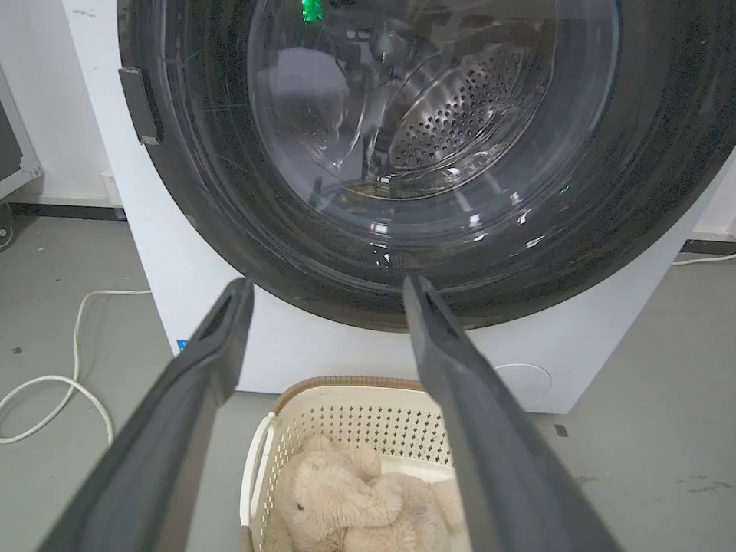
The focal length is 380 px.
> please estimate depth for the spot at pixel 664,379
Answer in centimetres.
About 70.9 cm
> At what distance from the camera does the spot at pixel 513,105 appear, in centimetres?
About 35.9 cm
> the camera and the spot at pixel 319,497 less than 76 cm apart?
Yes
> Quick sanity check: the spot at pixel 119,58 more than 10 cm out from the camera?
Yes
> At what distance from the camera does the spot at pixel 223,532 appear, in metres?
About 0.456 m
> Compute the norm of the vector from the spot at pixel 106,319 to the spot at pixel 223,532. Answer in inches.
About 19.8 in
